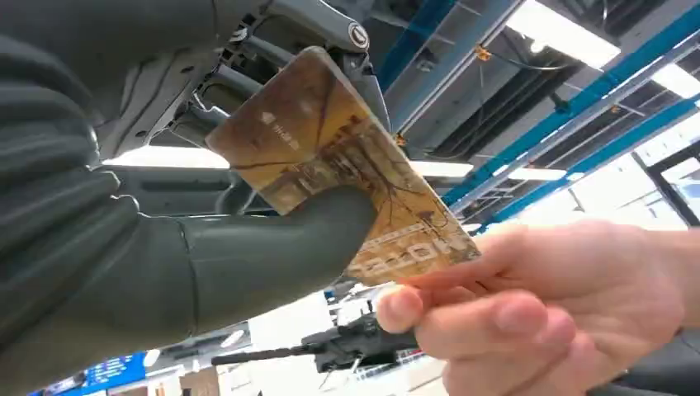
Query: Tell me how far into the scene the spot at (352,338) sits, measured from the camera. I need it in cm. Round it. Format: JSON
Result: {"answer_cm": 42}
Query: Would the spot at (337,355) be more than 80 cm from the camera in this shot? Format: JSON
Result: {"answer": false}
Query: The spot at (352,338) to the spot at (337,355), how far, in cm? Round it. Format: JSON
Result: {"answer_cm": 4}
